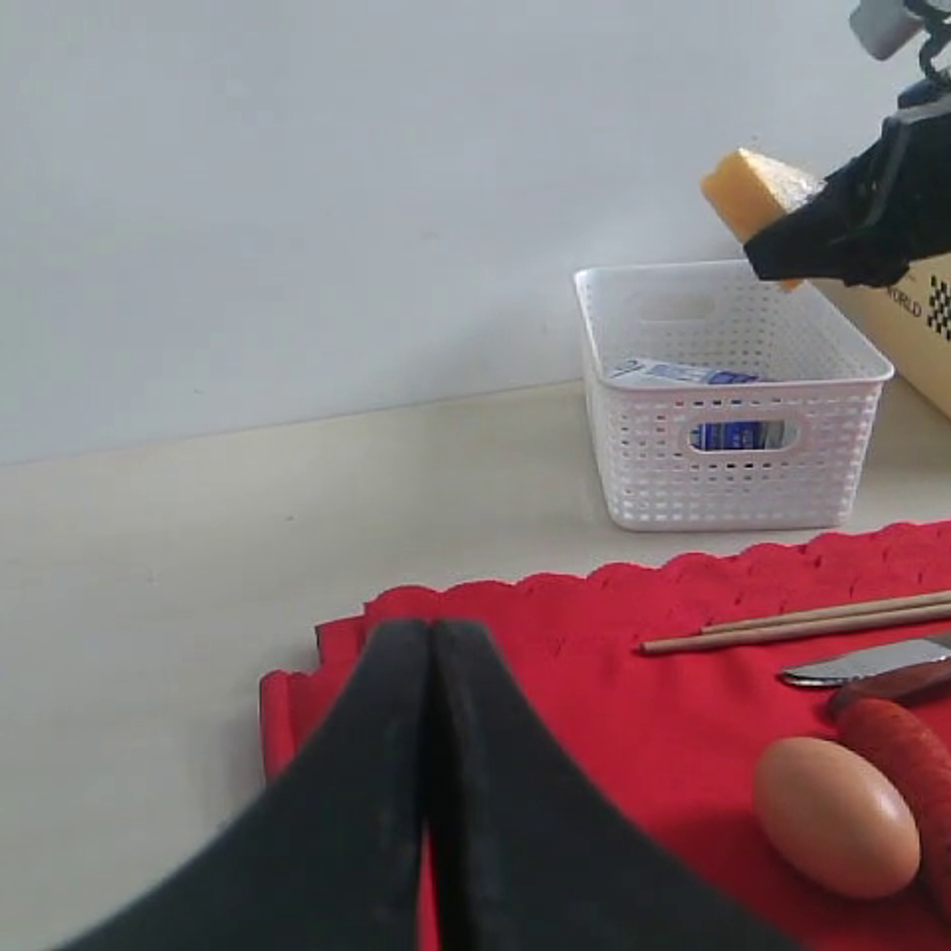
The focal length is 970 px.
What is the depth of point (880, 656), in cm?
42.8
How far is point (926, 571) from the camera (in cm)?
48.3
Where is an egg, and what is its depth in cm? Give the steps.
Location: (831, 811)
Edges: (800, 872), (872, 765)
Size in pixels = √((872 - 800)² + (872 - 765)²) = 129 px
Physical size ≈ 4.3 cm
Distance from the camera = focal length · physical size / size in pixels = 970 · 4.3 / 129 = 32.3 cm
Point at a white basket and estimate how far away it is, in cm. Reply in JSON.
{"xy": [706, 316], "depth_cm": 73.0}
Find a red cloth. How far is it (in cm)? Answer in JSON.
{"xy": [666, 732], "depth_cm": 39.9}
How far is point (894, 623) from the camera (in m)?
0.45
